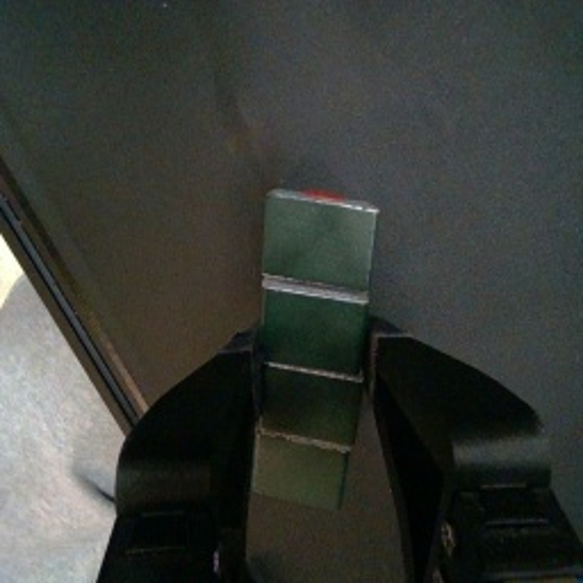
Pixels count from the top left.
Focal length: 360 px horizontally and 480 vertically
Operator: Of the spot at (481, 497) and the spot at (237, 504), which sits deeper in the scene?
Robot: It's the spot at (237, 504).
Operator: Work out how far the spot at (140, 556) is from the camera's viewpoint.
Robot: Depth: 6.5 cm.
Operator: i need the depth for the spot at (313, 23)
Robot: Looks like 13.8 cm.
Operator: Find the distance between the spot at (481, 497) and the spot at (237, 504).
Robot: The distance is about 6.5 cm.
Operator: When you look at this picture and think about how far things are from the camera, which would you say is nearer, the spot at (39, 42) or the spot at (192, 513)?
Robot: The spot at (192, 513), it seems.
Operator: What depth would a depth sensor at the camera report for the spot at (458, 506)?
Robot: Estimated at 7.2 cm.
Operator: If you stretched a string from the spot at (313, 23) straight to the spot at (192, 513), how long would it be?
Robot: Just about 13.3 cm.
